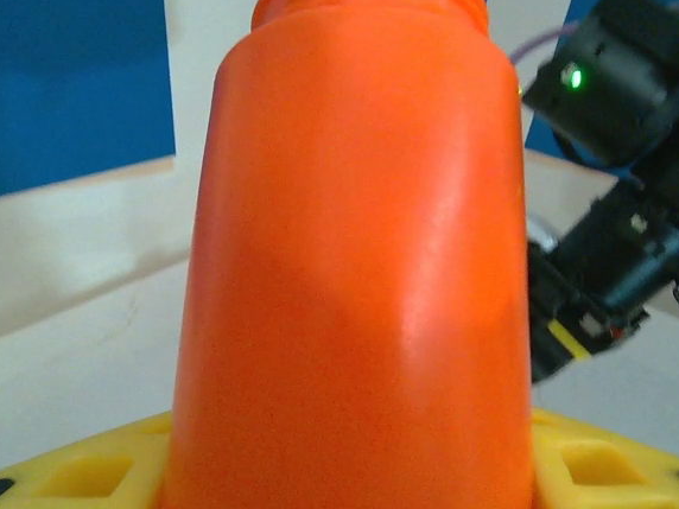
Question: Is the spot at (246, 418) nearer to the camera than the spot at (632, 425), or the other way round?
Answer: The spot at (246, 418) is nearer the lens.

Question: What's the 3D distance the spot at (170, 265) to the spot at (246, 418), in cm?
Answer: My estimate is 55.6 centimetres.

Question: From where this photo was taken, how far away is the spot at (163, 494), in cm?
Answer: The depth is 6.2 centimetres.

